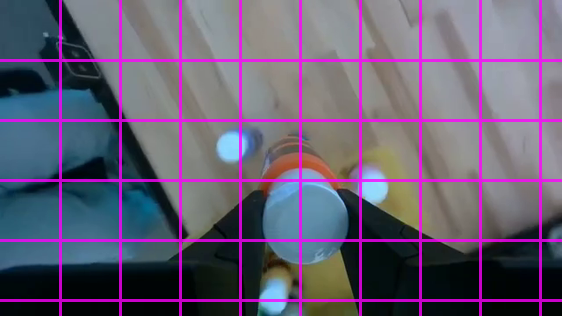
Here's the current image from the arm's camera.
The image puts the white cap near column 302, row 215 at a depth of 90 millimeters.
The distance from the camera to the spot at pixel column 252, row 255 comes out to 74 millimeters.
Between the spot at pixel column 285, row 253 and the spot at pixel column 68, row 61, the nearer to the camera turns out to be the spot at pixel column 285, row 253.
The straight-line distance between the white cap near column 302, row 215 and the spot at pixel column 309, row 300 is 341 millimeters.
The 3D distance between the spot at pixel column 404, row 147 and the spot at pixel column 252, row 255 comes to 315 millimeters.
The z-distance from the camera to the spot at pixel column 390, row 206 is 355 millimeters.
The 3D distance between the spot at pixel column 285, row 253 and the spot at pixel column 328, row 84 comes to 283 millimeters.
